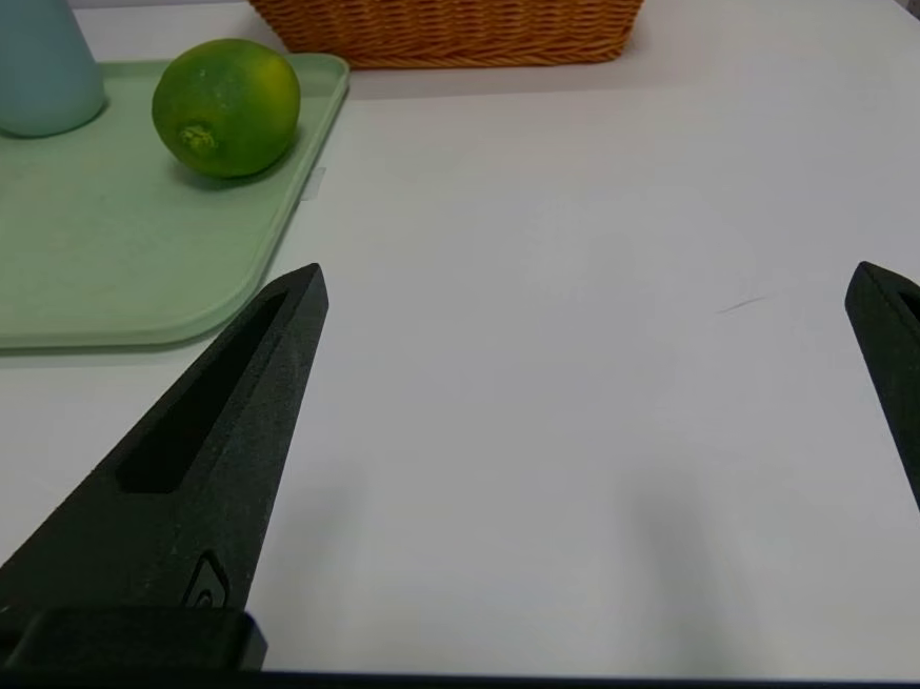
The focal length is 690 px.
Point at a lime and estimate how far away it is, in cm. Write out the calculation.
Location: (227, 90)
Endpoints: (226, 39), (226, 177)
Apparent size = 177 - 39 = 138 px
Real size ~ 6.5 cm
Depth = focal length * real size / apparent size = 690 * 6.5 / 138 = 32.5 cm
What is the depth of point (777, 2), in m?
0.529
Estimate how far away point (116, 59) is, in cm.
48.9
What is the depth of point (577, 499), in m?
0.210
